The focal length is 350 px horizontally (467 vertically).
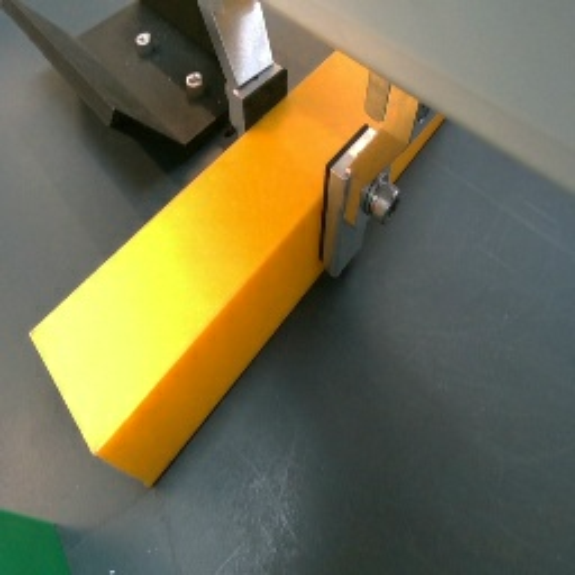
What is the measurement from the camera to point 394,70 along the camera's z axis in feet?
0.199

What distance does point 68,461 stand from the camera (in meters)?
0.122

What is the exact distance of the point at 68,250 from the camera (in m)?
0.162

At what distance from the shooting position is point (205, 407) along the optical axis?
11.8 centimetres

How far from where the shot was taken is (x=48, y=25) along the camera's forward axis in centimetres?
19.8

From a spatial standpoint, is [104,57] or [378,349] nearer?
[378,349]

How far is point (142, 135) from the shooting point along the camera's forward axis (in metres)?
0.158

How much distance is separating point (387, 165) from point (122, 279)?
8.6cm

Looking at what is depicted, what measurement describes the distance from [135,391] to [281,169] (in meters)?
0.071

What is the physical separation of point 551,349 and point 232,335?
4.66 inches

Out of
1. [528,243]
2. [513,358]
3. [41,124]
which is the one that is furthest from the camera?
[41,124]

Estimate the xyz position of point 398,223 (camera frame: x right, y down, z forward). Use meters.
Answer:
(0.053, -0.022, 0.158)

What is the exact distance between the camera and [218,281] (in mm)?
102

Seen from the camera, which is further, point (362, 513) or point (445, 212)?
point (445, 212)

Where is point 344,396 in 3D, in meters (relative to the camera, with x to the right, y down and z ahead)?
(0.023, 0.030, 0.127)

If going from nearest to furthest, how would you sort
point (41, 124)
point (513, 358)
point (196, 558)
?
point (196, 558) → point (513, 358) → point (41, 124)

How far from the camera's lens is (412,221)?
0.520 feet

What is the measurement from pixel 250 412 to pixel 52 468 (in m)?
0.070

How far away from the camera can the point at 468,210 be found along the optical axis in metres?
0.159

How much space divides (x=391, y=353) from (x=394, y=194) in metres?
0.048

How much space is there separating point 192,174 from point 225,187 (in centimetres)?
6.9

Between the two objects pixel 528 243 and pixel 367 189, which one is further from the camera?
pixel 528 243

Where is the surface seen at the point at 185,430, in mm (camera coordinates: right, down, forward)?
(-31, 35, 115)
